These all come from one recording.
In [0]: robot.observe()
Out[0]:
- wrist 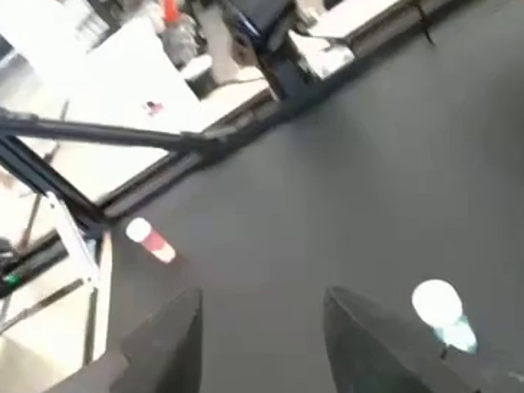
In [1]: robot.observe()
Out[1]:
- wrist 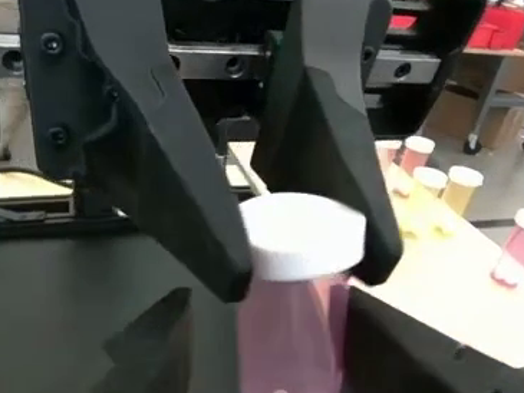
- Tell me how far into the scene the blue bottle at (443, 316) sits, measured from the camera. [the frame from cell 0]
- 28.6 cm
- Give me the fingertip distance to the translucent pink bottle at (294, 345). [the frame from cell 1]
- 1.8 cm
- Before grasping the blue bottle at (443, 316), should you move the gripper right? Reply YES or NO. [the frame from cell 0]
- YES
